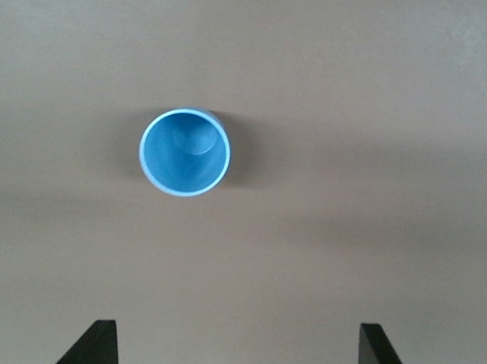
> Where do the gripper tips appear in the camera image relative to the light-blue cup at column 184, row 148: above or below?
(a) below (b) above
a
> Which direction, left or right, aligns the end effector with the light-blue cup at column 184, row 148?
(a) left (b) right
a
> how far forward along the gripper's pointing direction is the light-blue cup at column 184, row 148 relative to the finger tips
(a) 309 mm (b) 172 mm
a
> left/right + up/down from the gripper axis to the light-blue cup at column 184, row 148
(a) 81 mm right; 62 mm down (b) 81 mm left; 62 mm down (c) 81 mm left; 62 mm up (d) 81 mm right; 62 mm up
c
